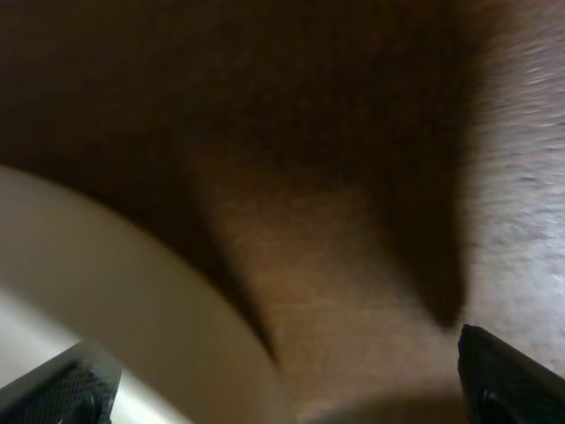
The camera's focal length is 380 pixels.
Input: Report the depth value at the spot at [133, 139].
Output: 0.100 metres
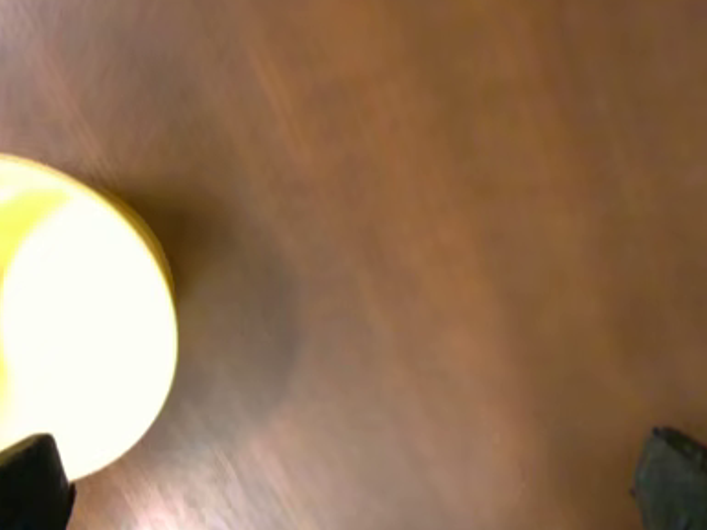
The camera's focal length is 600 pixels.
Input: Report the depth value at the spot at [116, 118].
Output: 0.233 metres
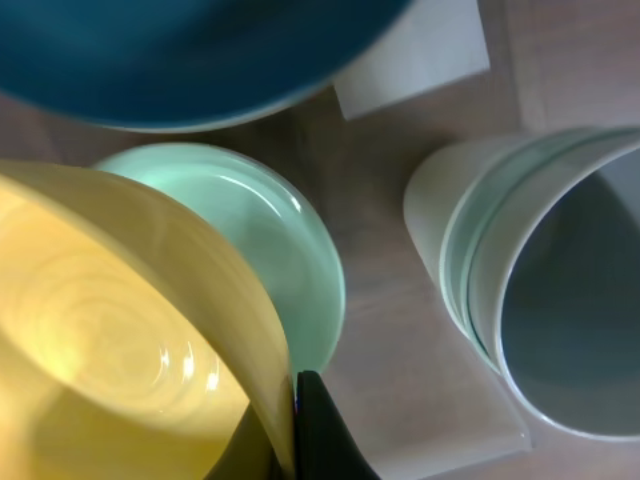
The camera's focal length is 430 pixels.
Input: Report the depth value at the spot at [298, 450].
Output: 0.070 metres
